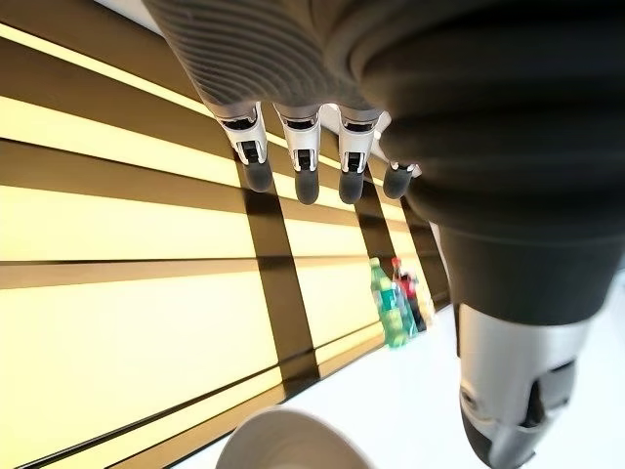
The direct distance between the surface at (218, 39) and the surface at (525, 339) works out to 99 mm.
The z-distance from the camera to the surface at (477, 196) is 60 mm.
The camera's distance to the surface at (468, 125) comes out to 54 mm.
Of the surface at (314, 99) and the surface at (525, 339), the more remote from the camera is the surface at (314, 99).
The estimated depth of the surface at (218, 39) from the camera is 74 mm.
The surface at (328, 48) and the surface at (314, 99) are 28 mm apart.
